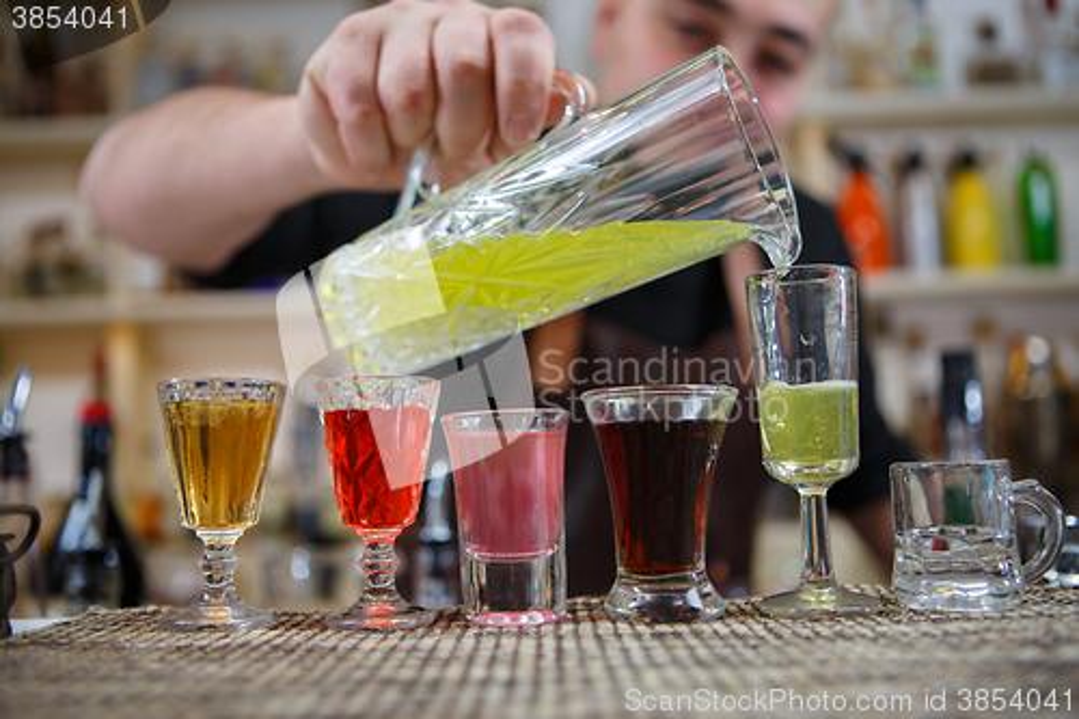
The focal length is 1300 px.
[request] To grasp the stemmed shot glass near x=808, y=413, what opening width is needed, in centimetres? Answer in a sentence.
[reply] The width of the stemmed shot glass near x=808, y=413 is 4.0 cm.
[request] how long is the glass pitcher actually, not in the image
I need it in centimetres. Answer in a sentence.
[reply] From one end to the other, the glass pitcher is roughly 22.9 cm.
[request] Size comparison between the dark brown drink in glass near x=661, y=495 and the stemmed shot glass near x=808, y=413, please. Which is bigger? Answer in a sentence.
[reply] Between the dark brown drink in glass near x=661, y=495 and the stemmed shot glass near x=808, y=413, the physically larger object is the stemmed shot glass.
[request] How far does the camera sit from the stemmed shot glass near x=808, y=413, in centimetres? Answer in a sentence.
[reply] From where the picture was taken, the stemmed shot glass near x=808, y=413 is about 53.9 cm away.
